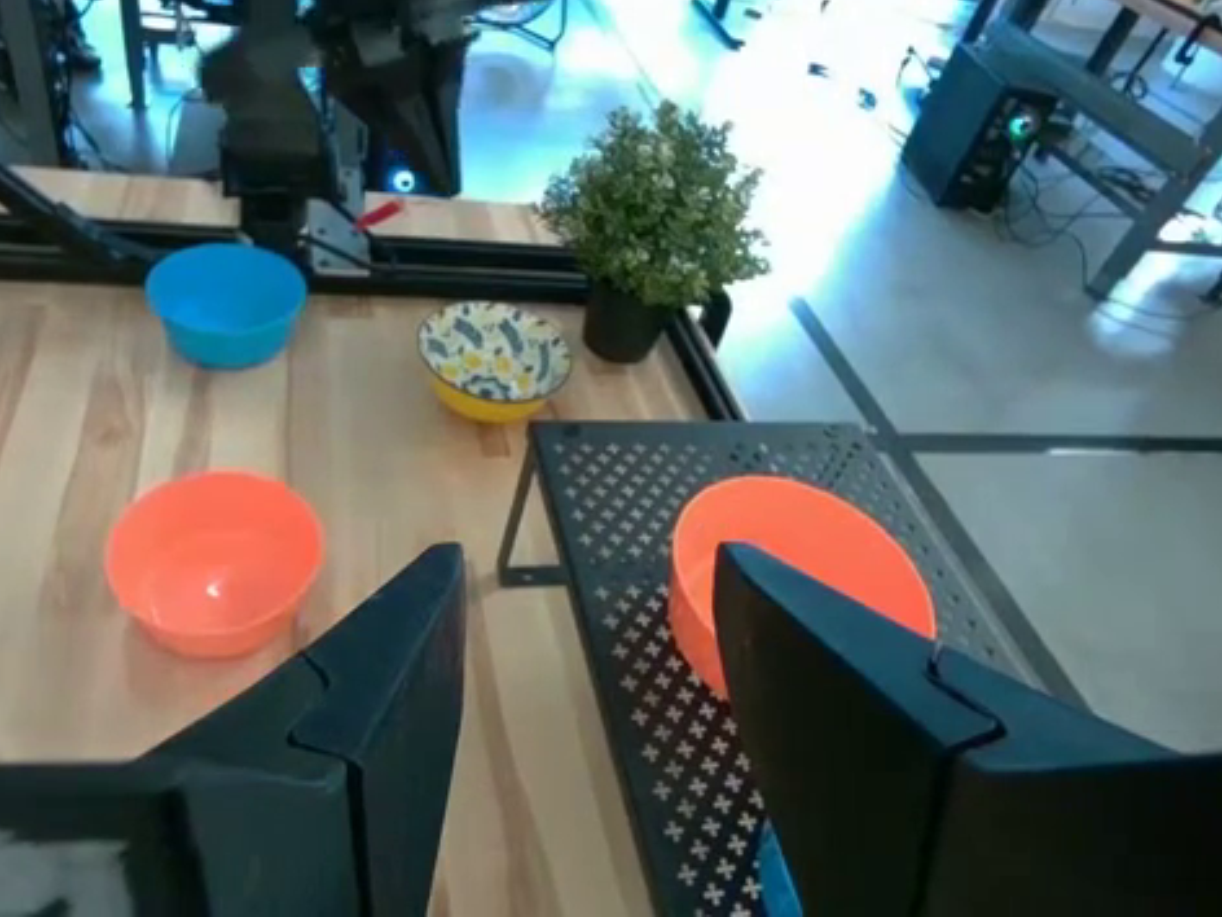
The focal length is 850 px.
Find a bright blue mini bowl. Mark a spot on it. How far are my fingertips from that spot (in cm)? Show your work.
Where the fingertips would meet: pixel (611, 590), depth ≈ 10.9 cm
Bright blue mini bowl: pixel (226, 291), depth ≈ 69.6 cm
Ahead = object depth - fingertip depth = 69.6 - 10.9 = 58.7 cm
Right of the fingertips ≈ -26.1 cm
Down from the fingertips ≈ -14.7 cm
Distance = √(ahead² + right² + down²) = √(58.7² + (-26.1)² + (-14.7)²) = 65.9 cm
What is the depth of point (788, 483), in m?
0.404
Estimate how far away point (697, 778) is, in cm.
34.3
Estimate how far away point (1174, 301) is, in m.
3.236
